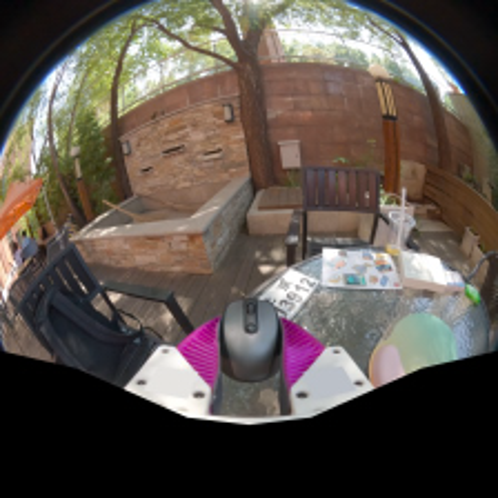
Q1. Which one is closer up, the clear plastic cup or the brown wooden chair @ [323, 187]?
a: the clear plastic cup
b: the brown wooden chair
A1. a

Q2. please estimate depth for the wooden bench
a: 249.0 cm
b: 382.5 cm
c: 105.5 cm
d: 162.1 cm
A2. a

